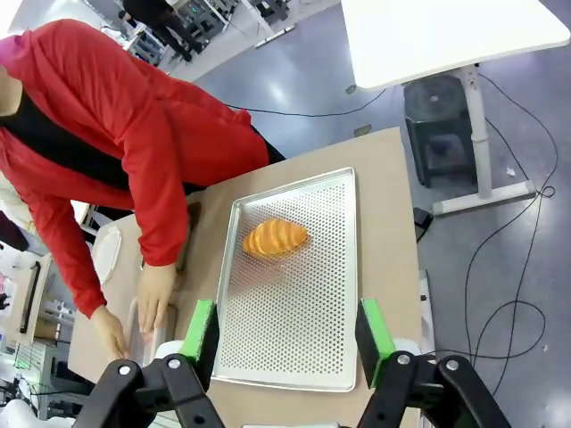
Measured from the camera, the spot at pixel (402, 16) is 0.76 m away.
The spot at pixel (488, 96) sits 1.44 m from the camera.
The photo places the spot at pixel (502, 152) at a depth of 1.28 m.
